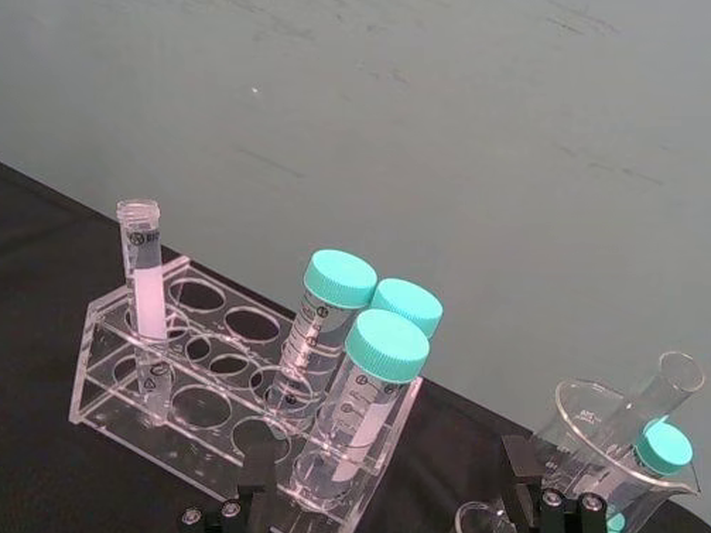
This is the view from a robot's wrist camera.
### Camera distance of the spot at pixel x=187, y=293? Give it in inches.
Estimated at 16.8 in.

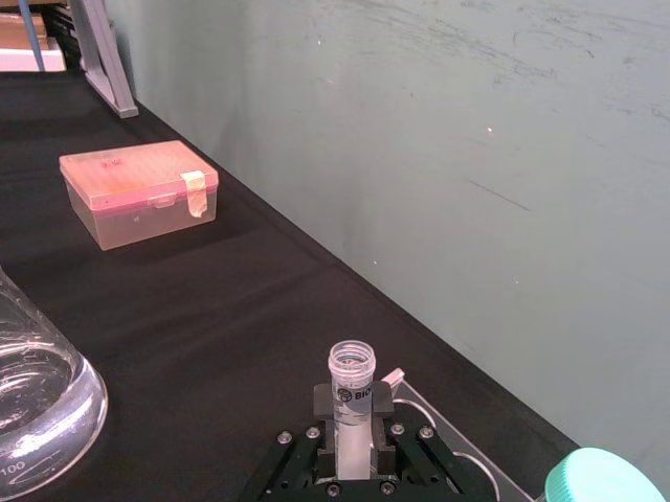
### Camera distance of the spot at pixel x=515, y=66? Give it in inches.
Estimated at 21.8 in.

